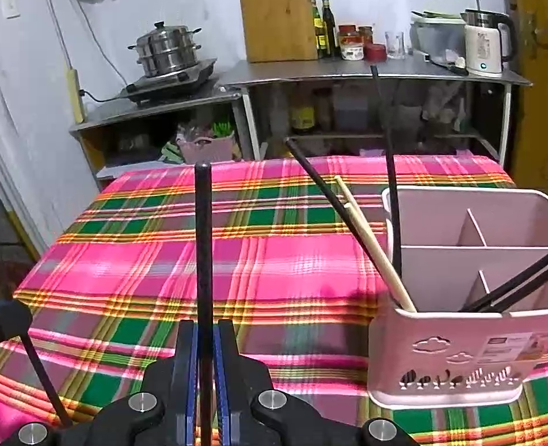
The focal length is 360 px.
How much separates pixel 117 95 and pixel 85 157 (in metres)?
0.408

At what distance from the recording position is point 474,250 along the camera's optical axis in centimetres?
21.5

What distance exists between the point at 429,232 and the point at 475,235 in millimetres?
40

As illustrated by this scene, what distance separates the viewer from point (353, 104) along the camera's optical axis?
58.76 inches

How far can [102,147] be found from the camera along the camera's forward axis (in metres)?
1.443

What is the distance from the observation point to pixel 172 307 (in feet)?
1.202

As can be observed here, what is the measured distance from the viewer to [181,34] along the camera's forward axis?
1253 mm

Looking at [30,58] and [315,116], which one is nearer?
[30,58]

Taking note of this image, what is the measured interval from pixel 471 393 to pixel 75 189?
1537 millimetres

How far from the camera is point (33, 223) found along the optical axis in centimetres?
119.9

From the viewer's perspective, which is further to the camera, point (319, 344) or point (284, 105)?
point (284, 105)

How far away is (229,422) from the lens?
72 millimetres

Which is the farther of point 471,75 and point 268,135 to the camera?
point 268,135

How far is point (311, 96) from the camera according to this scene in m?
1.500

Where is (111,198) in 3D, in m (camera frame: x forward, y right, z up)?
(0.611, -0.299, 0.049)

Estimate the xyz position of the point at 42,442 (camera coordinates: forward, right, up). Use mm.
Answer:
(52, -47, -47)

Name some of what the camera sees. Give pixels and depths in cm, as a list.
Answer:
- pink plastic divided utensil holder (473, 346): 19.9 cm
- pink plaid tablecloth (145, 271): 42.2 cm

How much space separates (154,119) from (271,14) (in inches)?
28.15
